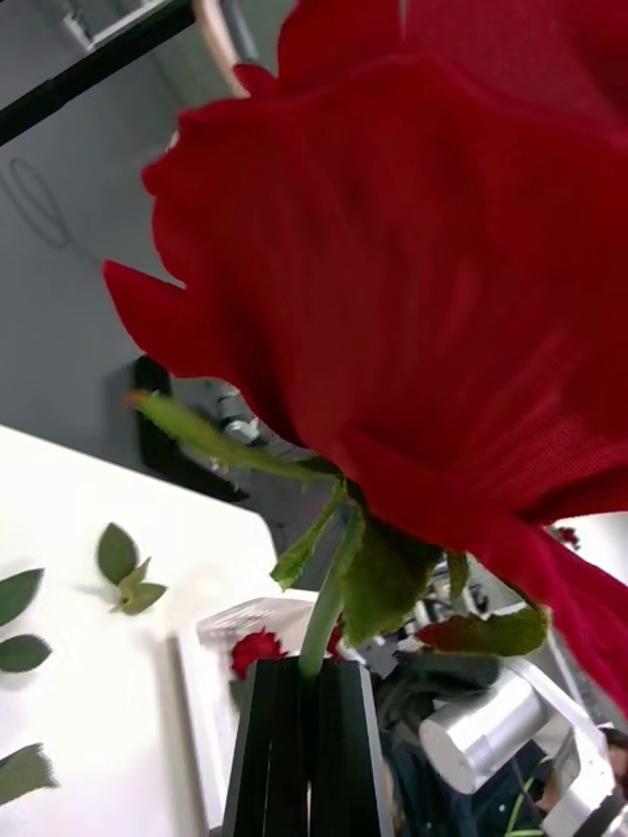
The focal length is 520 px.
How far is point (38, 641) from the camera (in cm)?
41.4
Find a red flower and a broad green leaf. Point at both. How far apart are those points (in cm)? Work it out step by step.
Red flower: at (264, 644), depth ~ 69.7 cm
Broad green leaf: at (117, 553), depth ~ 57.3 cm
Difference across the image ~ 21.9 cm
Depth difference = 69.7 - 57.3 = 12.4 cm
Straight-line distance = sqrt(difference across the image**2 + depth difference**2) = sqrt(21.9**2 + 12.4**2) = 25.2 cm
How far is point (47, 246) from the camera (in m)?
2.105
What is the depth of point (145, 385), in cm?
228.7
